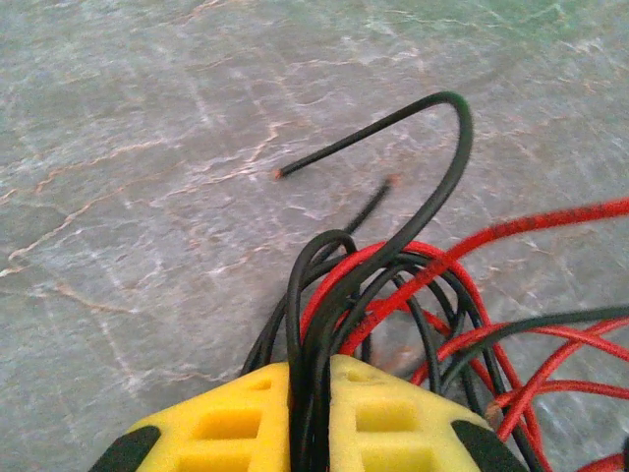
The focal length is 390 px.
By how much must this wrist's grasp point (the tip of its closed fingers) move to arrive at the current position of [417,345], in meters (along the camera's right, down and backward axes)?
(0.036, 0.003, -0.040)

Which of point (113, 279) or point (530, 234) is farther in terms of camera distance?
point (530, 234)

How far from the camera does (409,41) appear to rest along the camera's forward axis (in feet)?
0.618

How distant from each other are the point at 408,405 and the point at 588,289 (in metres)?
0.136

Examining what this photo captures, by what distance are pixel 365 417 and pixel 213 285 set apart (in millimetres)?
70

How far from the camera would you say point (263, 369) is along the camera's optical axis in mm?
85

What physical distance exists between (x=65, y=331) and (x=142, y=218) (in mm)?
39

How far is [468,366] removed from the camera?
0.422 ft

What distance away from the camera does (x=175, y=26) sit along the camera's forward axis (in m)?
0.155

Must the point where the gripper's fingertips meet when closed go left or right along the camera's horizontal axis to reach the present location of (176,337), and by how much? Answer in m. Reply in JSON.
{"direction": "left", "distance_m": 0.041}

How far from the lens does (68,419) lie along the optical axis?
0.101 m

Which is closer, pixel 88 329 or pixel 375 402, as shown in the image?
pixel 375 402

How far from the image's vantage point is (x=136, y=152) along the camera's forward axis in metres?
0.131

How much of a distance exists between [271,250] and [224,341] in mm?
34

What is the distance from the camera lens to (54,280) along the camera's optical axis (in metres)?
0.111

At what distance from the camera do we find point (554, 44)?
22.0 centimetres

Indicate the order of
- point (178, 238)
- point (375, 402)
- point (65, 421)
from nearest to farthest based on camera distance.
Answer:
1. point (375, 402)
2. point (65, 421)
3. point (178, 238)

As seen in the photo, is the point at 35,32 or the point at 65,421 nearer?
the point at 65,421

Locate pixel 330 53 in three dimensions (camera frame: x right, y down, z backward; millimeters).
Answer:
(9, -82, -172)

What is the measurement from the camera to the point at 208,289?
12.2 cm

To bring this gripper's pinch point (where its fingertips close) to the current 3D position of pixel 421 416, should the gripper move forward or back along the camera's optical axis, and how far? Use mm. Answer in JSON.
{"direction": "back", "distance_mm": 26}

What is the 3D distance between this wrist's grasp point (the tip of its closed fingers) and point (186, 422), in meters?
0.036

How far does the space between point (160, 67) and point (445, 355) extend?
144mm

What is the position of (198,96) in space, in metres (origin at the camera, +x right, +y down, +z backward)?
(-0.042, -0.053, -0.146)

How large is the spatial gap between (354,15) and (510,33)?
0.095m

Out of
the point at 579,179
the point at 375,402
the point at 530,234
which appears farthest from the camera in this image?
the point at 579,179

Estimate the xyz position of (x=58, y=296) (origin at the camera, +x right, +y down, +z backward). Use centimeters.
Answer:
(-7.2, 1.7, -11.0)
